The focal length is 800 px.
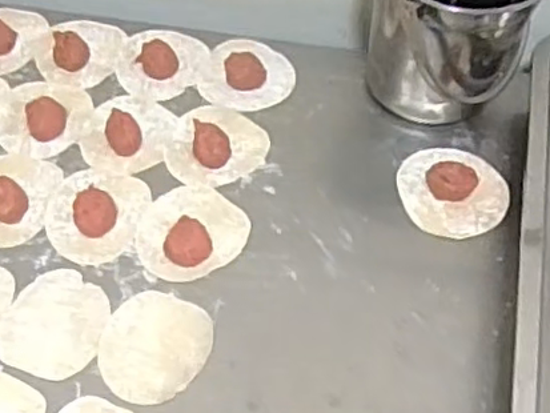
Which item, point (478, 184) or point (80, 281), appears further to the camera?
point (478, 184)

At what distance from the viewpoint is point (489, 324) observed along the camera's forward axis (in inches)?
22.86

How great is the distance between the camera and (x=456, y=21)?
61.6 centimetres

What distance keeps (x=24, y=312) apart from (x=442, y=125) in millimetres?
368

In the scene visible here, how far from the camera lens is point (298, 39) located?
0.727m

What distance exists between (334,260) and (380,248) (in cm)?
3.7

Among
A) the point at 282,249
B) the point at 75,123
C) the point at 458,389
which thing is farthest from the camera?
the point at 75,123

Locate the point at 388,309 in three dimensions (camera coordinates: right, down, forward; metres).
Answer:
(0.081, 0.074, 0.576)

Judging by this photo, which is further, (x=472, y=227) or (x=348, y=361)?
(x=472, y=227)

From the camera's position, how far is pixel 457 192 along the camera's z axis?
2.058 ft

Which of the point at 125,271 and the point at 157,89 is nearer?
the point at 125,271

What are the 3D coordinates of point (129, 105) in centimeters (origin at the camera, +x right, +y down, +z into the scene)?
(-12.3, -8.5, 67.8)

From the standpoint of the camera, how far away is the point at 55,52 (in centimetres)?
69.2

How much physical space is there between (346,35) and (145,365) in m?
0.354

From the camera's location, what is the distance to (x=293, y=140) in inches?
26.05

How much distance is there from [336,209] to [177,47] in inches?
8.57

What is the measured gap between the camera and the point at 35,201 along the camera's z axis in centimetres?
61.7

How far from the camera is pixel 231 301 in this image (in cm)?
57.2

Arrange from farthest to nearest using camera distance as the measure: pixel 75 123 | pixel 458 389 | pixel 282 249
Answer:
pixel 75 123
pixel 282 249
pixel 458 389

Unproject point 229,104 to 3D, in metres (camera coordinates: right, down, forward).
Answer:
(-0.039, -0.086, 0.682)

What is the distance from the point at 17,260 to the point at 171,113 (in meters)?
0.181

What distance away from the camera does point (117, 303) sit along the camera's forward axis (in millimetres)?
570

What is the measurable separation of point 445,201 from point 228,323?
7.82 inches
